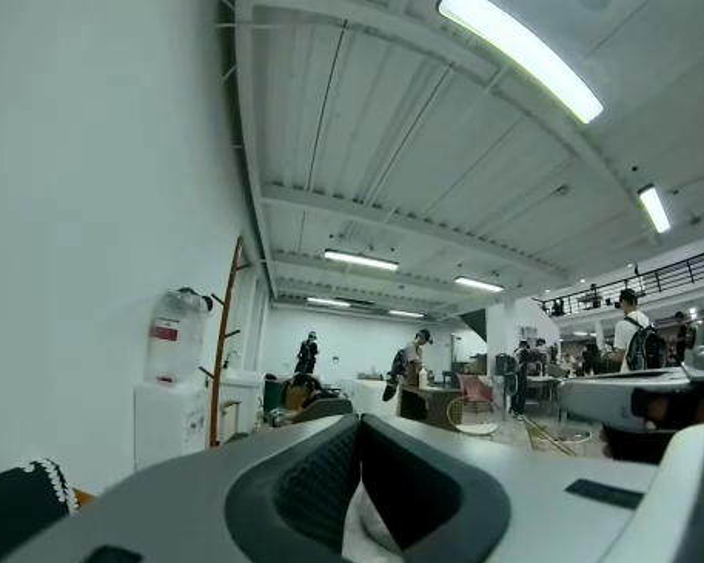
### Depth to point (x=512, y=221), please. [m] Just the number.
2.826

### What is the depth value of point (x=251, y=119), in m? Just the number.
1.582

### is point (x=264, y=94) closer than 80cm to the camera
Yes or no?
no

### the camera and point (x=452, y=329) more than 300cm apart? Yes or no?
yes

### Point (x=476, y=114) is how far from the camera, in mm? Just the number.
1575

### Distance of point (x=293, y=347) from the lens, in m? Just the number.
5.165

